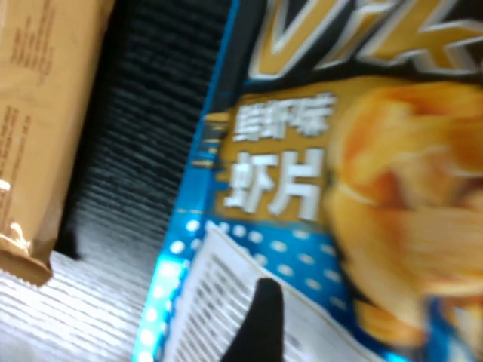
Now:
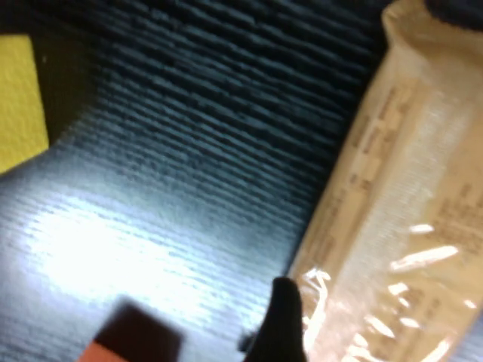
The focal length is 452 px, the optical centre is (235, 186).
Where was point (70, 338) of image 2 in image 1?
out of view
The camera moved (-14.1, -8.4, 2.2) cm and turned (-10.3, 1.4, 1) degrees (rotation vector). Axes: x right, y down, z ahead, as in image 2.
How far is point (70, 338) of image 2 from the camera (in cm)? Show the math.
In image 1: out of view, so can't triangulate
Depth by eye ≈ 17.3 cm
